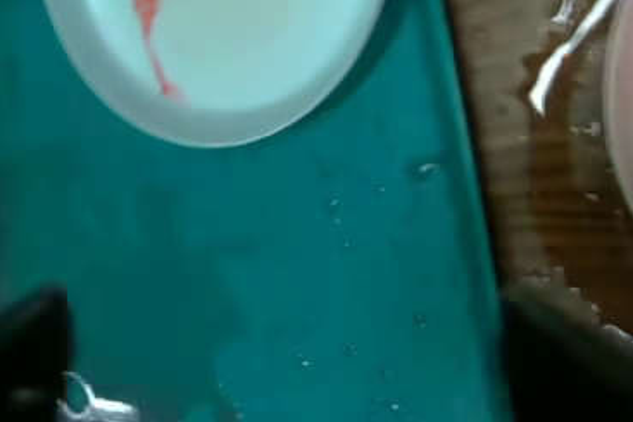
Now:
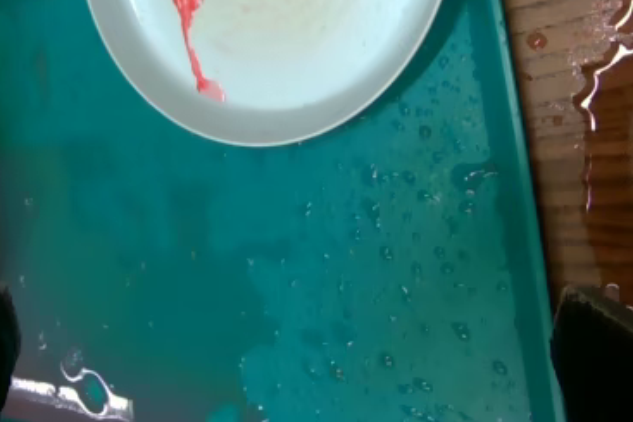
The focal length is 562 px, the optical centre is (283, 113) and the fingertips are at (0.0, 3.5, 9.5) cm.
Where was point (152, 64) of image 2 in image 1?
[115, 70]
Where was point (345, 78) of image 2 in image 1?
[301, 77]
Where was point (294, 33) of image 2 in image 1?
[249, 36]
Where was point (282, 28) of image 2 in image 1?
[238, 31]
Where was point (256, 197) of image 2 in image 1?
[221, 196]
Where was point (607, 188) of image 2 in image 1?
[549, 175]
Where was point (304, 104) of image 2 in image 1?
[263, 103]
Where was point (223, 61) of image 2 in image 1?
[184, 64]
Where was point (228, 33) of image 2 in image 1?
[188, 37]
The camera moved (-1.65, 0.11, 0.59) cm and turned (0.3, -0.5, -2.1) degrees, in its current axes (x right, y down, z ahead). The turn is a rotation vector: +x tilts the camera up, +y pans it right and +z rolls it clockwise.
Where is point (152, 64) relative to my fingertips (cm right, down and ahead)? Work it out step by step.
In image 1: (115, 70)
Lens distortion: small
Without the rotation = (115, 70) rotated by (-0.3, 0.5, 2.1) degrees = (122, 67)
Shift in x = 122 − 152 = -30 px
Pixels from centre = 122 − 283 = -161 px
Depth = (focal length × move right − pixels from centre × move ahead) / shift = (562 × (-1.65) − (-161) × 0.59) / (-30) = (-927.3 − (-94.99)) / (-30) = -832.31 / (-30) = 27.7 cm
Right of the camera = (x − centre x) × depth / focal length = (152 − 283) × 27.7 / 562 = -6.5 cm
Down from the camera = (y − centre y) × depth / focal length = (64 − 113) × 27.7 / 562 = -2.4 cm
Offset = (right, down, depth) − fingertips = (-6.5, -2.4, 27.7) − (0.0, 3.5, 9.5) = (-6.5, -5.9, 18.2) cm
Between the fingers? no
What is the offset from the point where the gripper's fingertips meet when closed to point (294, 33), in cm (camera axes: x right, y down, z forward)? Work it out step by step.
In image 1: (249, 36)
Lens distortion: small
Without the rotation = (249, 36) rotated by (-0.3, 0.5, 2.1) degrees = (257, 38)
Shift in x = 257 − 294 = -37 px
Pixels from centre = 257 − 283 = -26 px
Depth = (focal length × move right − pixels from centre × move ahead) / shift = (562 × (-1.65) − (-26) × 0.59) / (-37) = (-927.3 − (-15.34)) / (-37) = -911.96 / (-37) = 24.6 cm
Right of the camera = (x − centre x) × depth / focal length = (294 − 283) × 24.6 / 562 = 0.5 cm
Down from the camera = (y − centre y) × depth / focal length = (33 − 113) × 24.6 / 562 = -3.5 cm
Offset = (right, down, depth) − fingertips = (0.5, -3.5, 24.6) − (0.0, 3.5, 9.5) = (0.5, -7.0, 15.1) cm
Between the fingers? no
